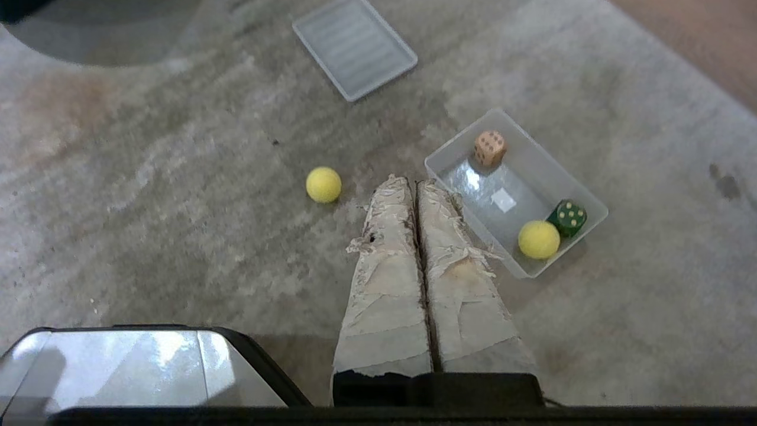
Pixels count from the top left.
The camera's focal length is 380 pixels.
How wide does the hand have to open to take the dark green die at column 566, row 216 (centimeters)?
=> The dark green die at column 566, row 216: about 5.3 cm.
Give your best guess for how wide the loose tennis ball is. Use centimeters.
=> Best guess: 6.5 cm.
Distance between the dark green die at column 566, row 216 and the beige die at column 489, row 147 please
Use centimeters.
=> Just about 18.0 cm.
